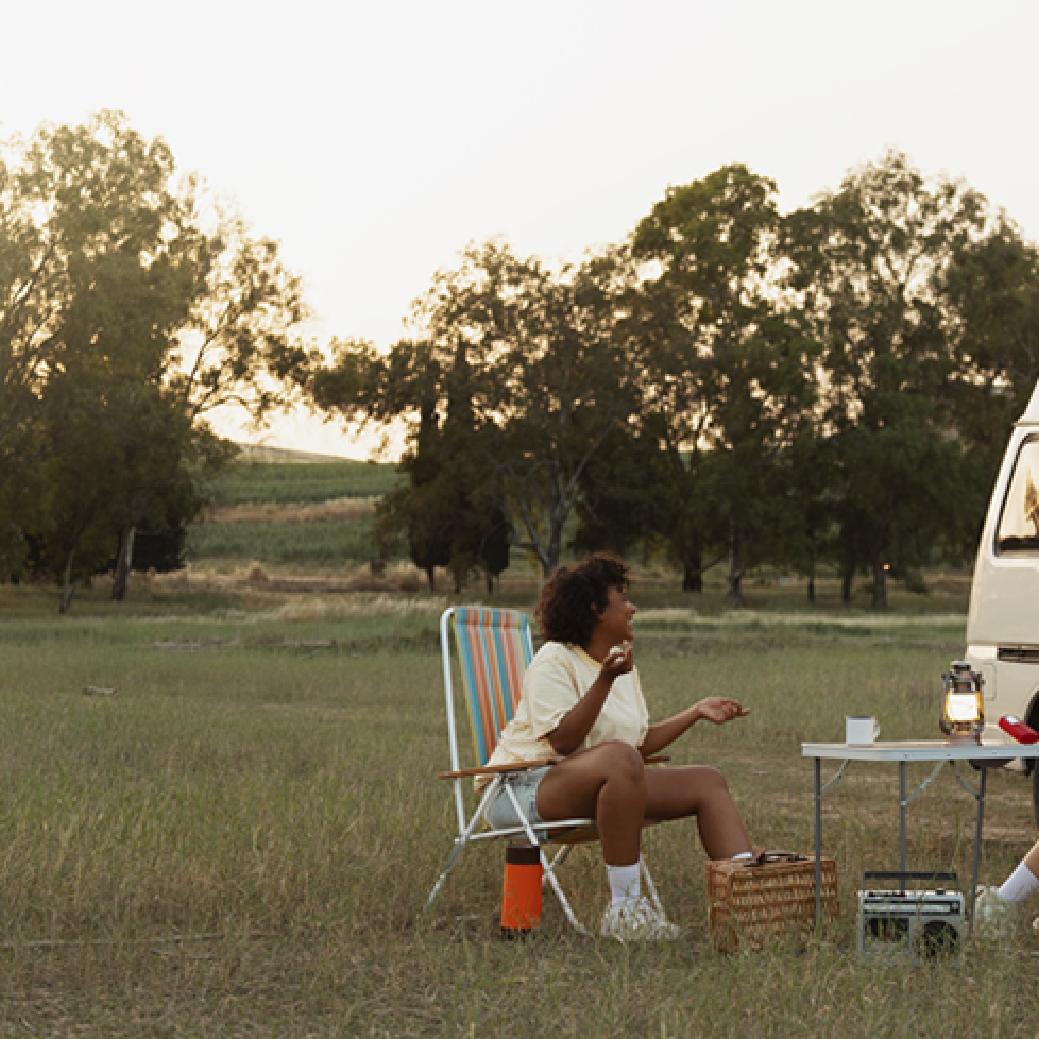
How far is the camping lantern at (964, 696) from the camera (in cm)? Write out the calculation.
Endpoints: (964, 660), (961, 741)
Real span ≈ 31.6 cm
Span in the image = √((964 - 961)² + (741 - 660)²) = 81 px
Focal length ≈ 1920 px
Depth = focal length × real span / span in the image = 1920 × 31.6 / 81 = 749.0 cm
